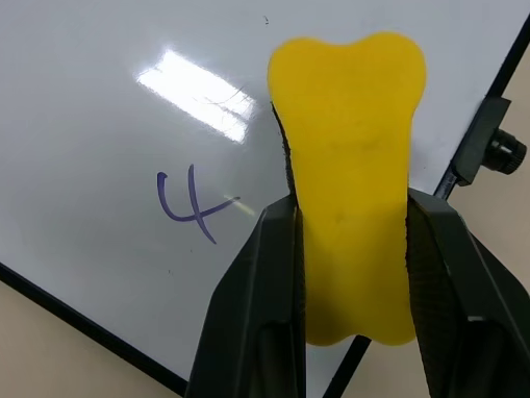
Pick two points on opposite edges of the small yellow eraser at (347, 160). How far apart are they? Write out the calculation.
Physical span: about 6.6 cm
Edges: (347, 45), (347, 336)
Span in pixels = 336 - 45 = 291 px
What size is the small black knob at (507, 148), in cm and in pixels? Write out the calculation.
Physical span: about 1.2 cm
Edges: (497, 170), (514, 136)
Span in pixels = sqrt((514 - 497)^2 + (170 - 136)^2) = 38 px
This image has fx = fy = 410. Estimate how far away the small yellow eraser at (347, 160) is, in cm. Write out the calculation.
Depth = focal length * physical span / span in pixels = 410 * 6.6 / 291 = 9.3 cm
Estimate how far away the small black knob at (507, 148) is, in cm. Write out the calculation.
Depth = focal length * physical span / span in pixels = 410 * 1.2 / 38 = 12.9 cm
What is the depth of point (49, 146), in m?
0.138
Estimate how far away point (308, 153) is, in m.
0.091
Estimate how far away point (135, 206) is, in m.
0.137
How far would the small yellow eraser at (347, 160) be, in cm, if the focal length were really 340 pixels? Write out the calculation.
Depth = focal length * physical span / span in pixels = 340 * 6.6 / 291 = 7.7 cm
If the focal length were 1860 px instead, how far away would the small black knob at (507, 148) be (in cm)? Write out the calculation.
Depth = focal length * physical span / span in pixels = 1860 * 1.2 / 38 = 58.7 cm
